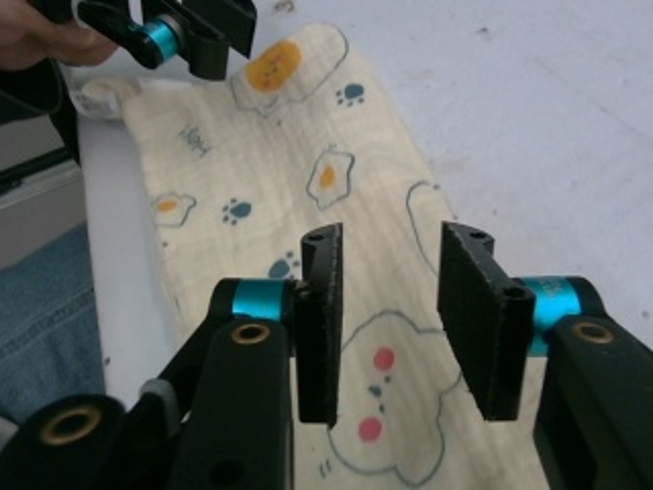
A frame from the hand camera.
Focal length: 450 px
Relative to the camera, the point at (60, 180) sits at a depth of 134.0 cm.
As the crow flies, the point at (152, 174) to the point at (31, 399) is 18.8 cm.
The distance from the camera to the point at (152, 174) is 24.7 cm.
